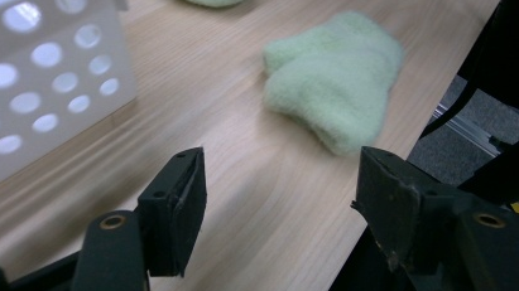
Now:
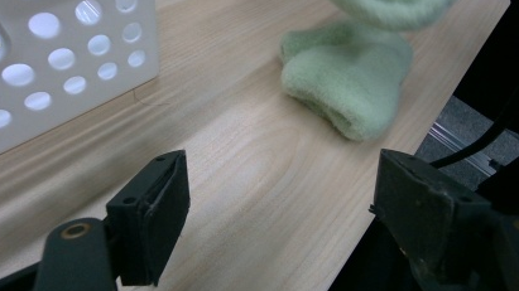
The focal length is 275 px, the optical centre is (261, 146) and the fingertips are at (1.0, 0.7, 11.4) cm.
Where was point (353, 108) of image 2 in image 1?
[337, 125]
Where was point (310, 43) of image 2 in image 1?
[293, 52]
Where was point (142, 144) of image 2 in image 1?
[123, 173]
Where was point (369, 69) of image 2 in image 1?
[354, 81]
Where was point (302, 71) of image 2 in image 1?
[284, 88]
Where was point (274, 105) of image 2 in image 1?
[259, 120]
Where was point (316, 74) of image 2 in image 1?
[298, 91]
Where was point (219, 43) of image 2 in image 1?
[199, 54]
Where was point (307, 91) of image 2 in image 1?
[290, 108]
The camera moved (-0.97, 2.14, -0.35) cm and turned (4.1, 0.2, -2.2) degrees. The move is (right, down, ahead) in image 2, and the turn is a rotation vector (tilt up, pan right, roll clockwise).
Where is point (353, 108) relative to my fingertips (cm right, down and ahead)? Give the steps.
In image 1: (337, 125)
Lens distortion: small
With the camera's turn undone = (337, 125) rotated by (-4.1, -0.2, 2.2) degrees = (336, 148)
Shift in y = 148 − 108 = 40 px
Pixels from centre = 148 − 146 = 2 px
Depth = (focal length × move down − pixels from centre × move ahead) / shift = (275 × 2.14 − 2 × (-0.35)) / 40 = (588.5 − (-0.7)) / 40 = 589.2 / 40 = 14.7 cm
Right of the camera = (x − centre x) × depth / focal length = (353 − 261) × 14.7 / 275 = 4.9 cm
Down from the camera = (y − centre y) × depth / focal length = (108 − 146) × 14.7 / 275 = -2.0 cm
Offset = (right, down, depth) − fingertips = (4.9, -2.0, 14.7) − (1.0, 0.7, 11.4) = (3.9, -2.7, 3.3) cm
If I closed now, would that point be between the fingertips? no
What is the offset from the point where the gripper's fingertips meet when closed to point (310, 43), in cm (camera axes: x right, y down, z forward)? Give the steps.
In image 1: (293, 52)
Lens distortion: small
With the camera's turn undone = (293, 52) rotated by (-4.1, -0.2, 2.2) degrees = (294, 75)
Shift in y = 75 − 43 = 32 px
Pixels from centre = 75 − 146 = -71 px
Depth = (focal length × move down − pixels from centre × move ahead) / shift = (275 × 2.14 − (-71) × (-0.35)) / 32 = (588.5 − 24.85) / 32 = 563.65 / 32 = 17.6 cm
Right of the camera = (x − centre x) × depth / focal length = (310 − 261) × 17.6 / 275 = 3.1 cm
Down from the camera = (y − centre y) × depth / focal length = (43 − 146) × 17.6 / 275 = -6.6 cm
Offset = (right, down, depth) − fingertips = (3.1, -6.6, 17.6) − (1.0, 0.7, 11.4) = (2.1, -7.3, 6.2) cm
If I closed now, would that point be between the fingertips? no
